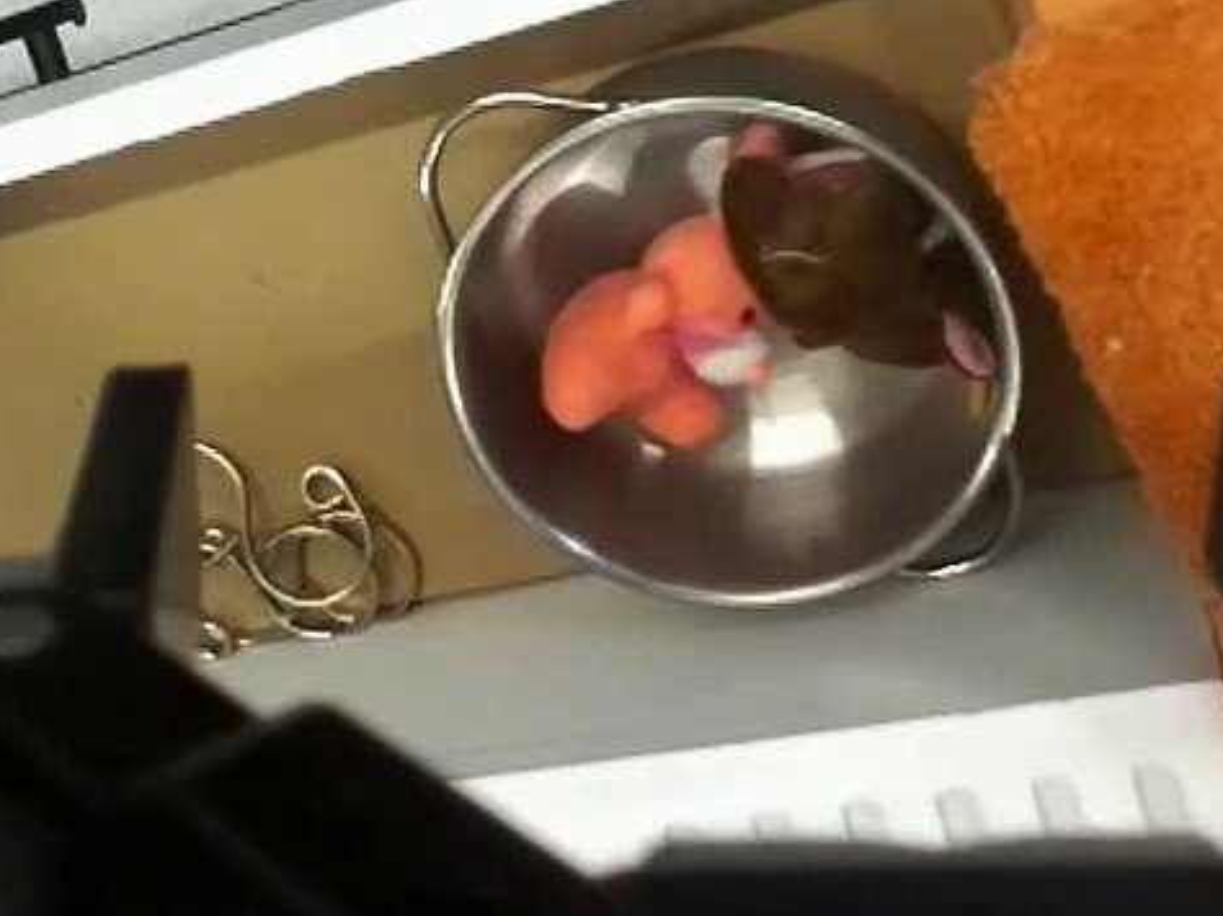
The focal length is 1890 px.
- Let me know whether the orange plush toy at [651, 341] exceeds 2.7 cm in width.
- Yep.
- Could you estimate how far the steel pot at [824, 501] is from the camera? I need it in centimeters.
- The depth is 42.8 cm.
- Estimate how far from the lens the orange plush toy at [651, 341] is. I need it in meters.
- Its depth is about 0.427 m.
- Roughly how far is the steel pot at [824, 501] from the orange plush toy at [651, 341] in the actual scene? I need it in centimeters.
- Somewhere around 5.3 cm.
